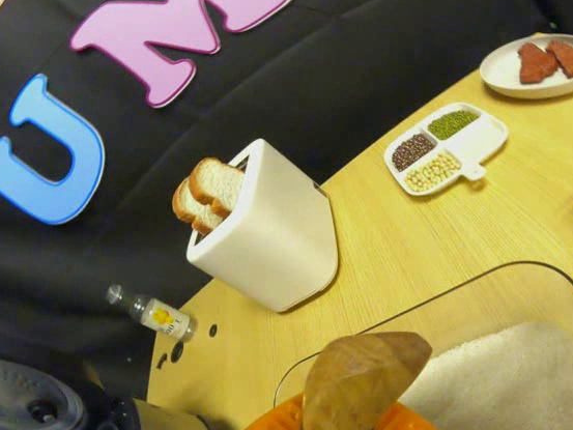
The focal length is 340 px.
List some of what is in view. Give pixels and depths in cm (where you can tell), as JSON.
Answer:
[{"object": "brown wooden spoon", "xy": [356, 390], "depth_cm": 8.6}, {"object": "white rice", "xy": [512, 404]}]

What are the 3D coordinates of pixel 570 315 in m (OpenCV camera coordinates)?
(0.204, 0.078, 0.165)

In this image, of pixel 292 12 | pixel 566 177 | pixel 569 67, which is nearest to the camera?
pixel 566 177

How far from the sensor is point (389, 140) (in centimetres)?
53.2

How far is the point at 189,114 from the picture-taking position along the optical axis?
1.947 ft

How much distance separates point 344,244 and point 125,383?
2.835 ft

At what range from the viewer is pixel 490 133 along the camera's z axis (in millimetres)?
341

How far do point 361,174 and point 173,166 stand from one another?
14.42 inches

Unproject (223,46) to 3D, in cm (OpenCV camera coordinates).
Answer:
(-12.8, -35.6, 53.8)

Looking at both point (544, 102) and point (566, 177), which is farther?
point (544, 102)

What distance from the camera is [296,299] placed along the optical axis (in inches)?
16.67

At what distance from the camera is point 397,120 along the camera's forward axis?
65.1 cm

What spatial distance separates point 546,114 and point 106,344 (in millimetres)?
1098

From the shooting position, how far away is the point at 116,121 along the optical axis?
1.887 ft

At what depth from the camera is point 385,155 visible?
48.1cm

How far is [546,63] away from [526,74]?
41 mm

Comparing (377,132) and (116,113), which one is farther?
(377,132)

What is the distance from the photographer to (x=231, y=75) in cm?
57.0
